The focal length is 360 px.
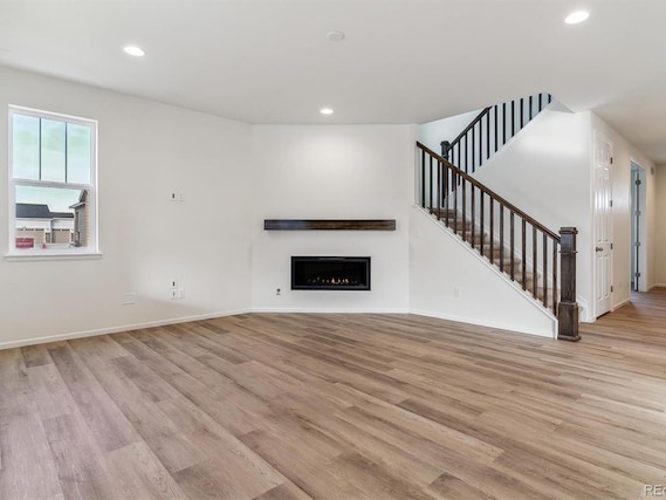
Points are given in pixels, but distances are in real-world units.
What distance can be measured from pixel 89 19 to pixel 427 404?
375 cm

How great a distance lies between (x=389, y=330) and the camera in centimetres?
433

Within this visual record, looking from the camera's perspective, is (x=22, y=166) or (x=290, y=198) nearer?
(x=22, y=166)

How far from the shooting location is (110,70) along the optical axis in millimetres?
3721

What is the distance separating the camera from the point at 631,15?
2.58m

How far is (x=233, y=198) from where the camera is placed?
5.32 metres

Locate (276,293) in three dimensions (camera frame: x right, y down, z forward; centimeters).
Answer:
(-84, 66, 549)

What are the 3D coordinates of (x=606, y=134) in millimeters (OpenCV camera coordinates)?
(3968, -1675, 5070)

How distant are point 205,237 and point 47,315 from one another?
6.26ft

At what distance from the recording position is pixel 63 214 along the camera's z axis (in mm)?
4125

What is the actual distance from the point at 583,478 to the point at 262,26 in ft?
11.5

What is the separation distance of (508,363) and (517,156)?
3.46 meters

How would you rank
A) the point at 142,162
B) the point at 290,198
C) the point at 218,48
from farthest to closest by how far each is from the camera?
the point at 290,198 → the point at 142,162 → the point at 218,48

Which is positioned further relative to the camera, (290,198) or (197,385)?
(290,198)

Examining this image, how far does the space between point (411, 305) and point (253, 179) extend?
304 cm

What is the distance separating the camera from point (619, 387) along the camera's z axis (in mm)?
2620

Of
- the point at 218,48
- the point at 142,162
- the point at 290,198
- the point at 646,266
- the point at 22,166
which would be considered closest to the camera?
the point at 218,48

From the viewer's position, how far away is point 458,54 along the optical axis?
3203 millimetres

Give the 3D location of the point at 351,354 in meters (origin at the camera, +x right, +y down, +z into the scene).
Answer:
(0.18, 1.00, 3.45)

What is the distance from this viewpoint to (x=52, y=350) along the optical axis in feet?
12.0

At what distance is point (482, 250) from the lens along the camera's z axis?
4.63m

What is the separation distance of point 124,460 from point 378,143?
15.8ft
